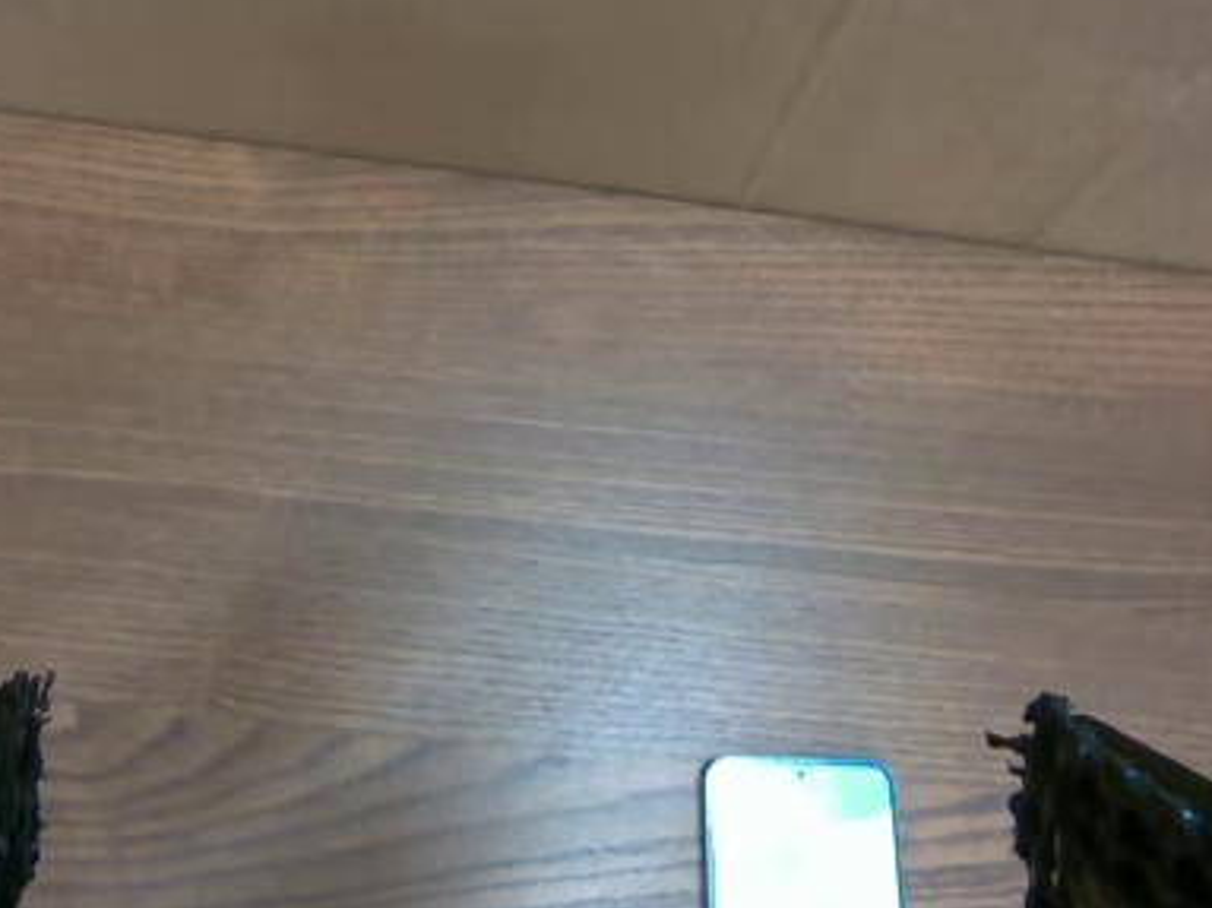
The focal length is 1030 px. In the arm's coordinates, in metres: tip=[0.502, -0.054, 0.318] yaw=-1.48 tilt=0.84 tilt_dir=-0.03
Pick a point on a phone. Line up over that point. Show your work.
Phone: pixel (802, 808)
Spot straight below the gripper: (422, 790)
Error right in the picture ≈ 0.145 m
Error up in the picture ≈ -0.004 m
Picture right, in the arm's axes = (cos(yaw), sin(yaw)) = (cos(-1.48), sin(-1.48)) = (0.091, -0.996)
Picture up, in the arm's axes = (-sin(yaw), cos(yaw)) = (0.996, 0.091)
Move = error right × picture right + error up × picture up = 0.145 × (0.091, -0.996) + (-0.004) × (0.996, 0.091) = (0.009, -0.145) m
Goal = tip + move = (0.502, -0.054) + (0.009, -0.145) = (0.511, -0.199) m
Length of the move = √(0.009² + (-0.145)²) = 0.145 m
Lined up already (within 0.02 m)? 0.145 ≥ 0.02, so no
